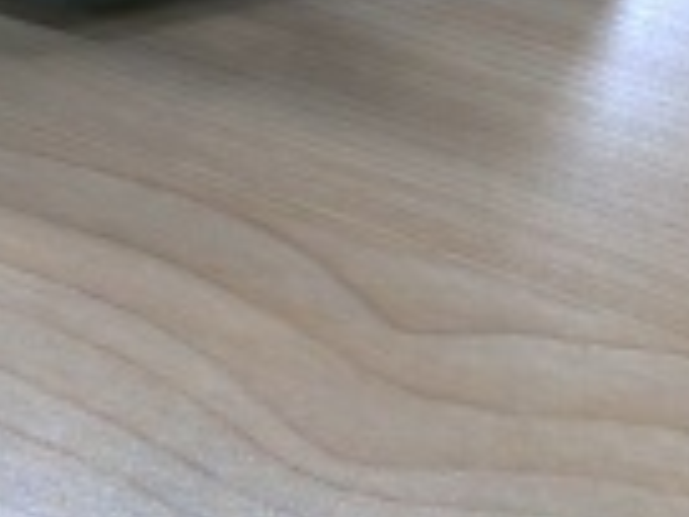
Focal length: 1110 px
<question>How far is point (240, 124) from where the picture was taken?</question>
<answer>18.3cm</answer>
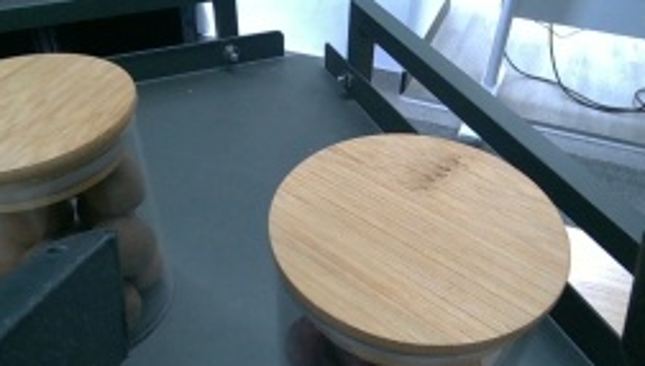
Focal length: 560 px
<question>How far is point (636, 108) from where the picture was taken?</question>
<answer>186.2cm</answer>
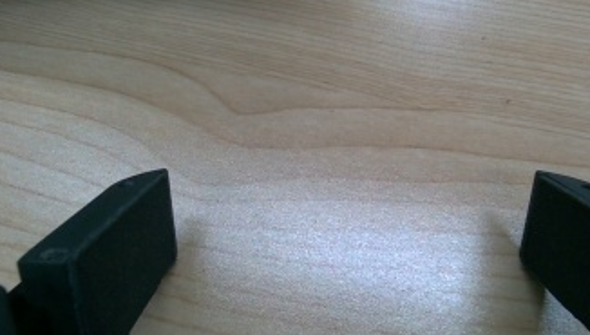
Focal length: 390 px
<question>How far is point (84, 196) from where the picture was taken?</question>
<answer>12.4cm</answer>
